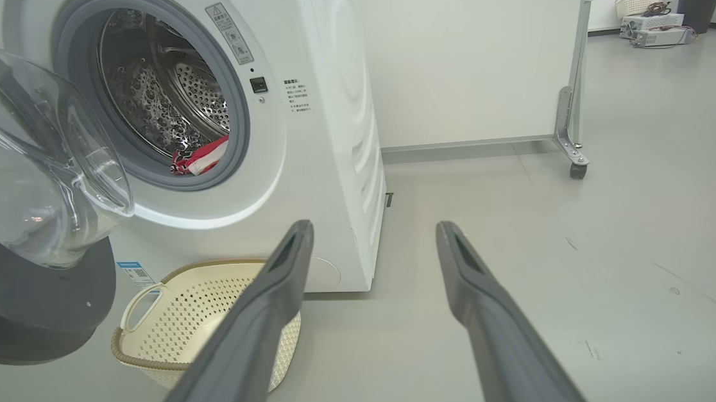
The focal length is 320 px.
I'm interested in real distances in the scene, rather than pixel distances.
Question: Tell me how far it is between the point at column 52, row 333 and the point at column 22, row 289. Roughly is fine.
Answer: The distance is about 0.04 m.

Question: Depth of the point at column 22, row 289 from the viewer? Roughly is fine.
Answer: It's about 0.25 m away.

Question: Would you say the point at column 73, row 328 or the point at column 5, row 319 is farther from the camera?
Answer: The point at column 73, row 328, I'd say.

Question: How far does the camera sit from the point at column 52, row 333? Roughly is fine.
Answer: Depth: 0.26 m.

